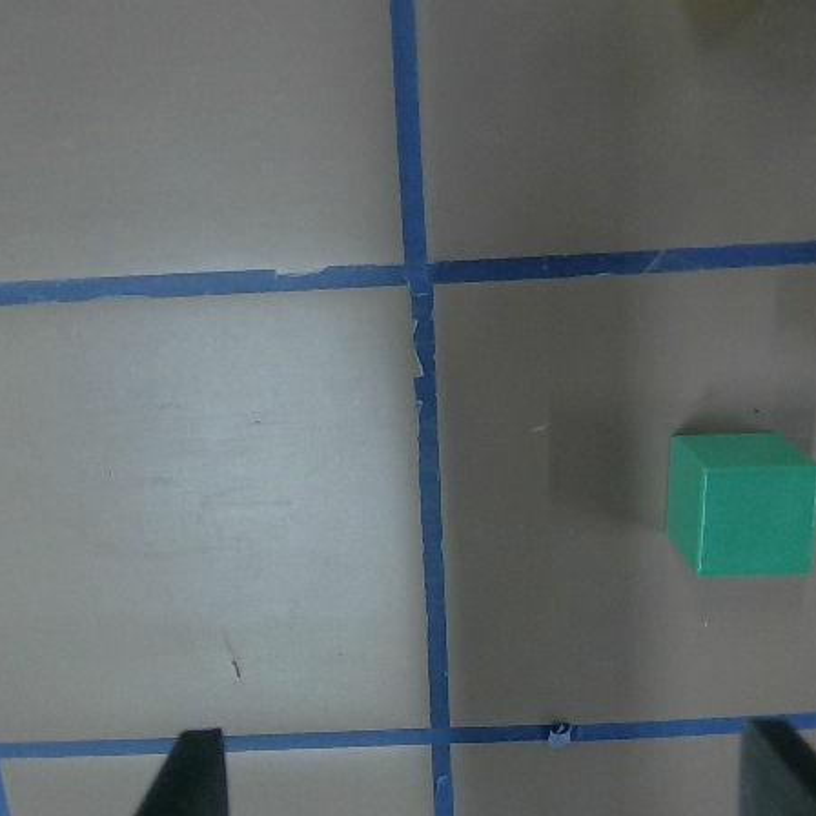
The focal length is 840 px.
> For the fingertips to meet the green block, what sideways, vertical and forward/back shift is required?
5 inches right, 1 inch up, 8 inches forward
